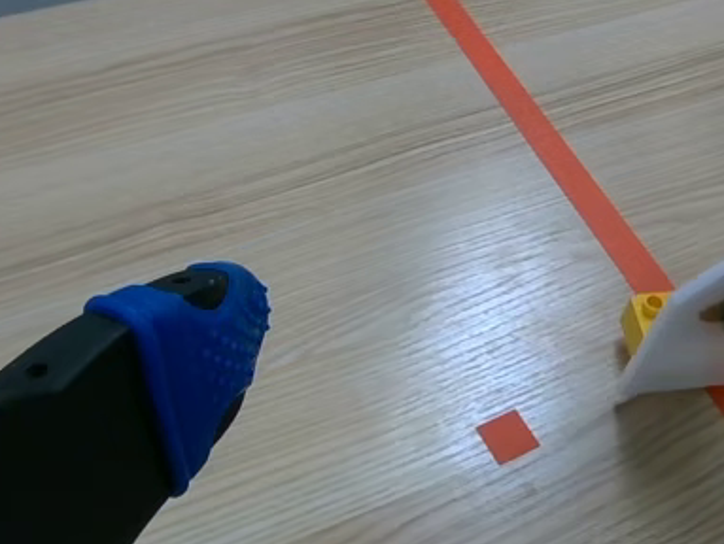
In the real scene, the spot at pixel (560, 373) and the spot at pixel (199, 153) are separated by twenty-three centimetres, point to point.
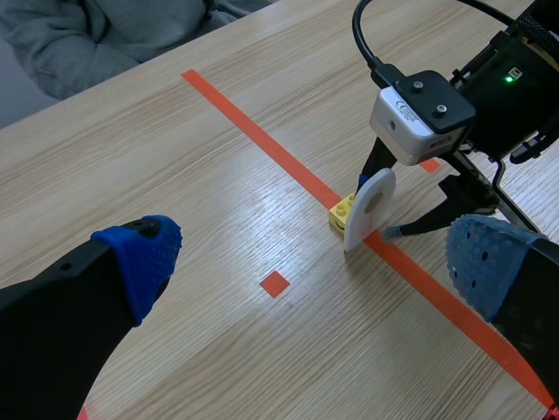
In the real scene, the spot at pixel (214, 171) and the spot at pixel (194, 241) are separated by nine centimetres, point to point.
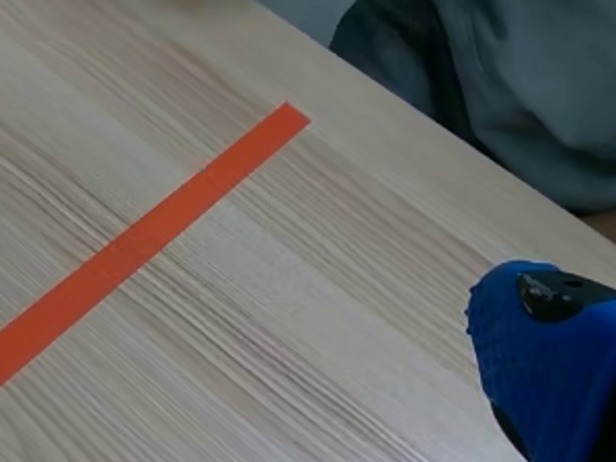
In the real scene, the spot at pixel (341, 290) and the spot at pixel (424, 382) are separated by six centimetres, point to point.
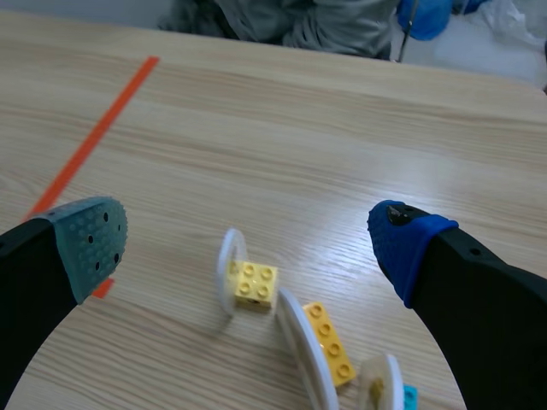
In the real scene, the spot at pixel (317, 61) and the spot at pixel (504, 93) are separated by twenty-five centimetres, point to point.
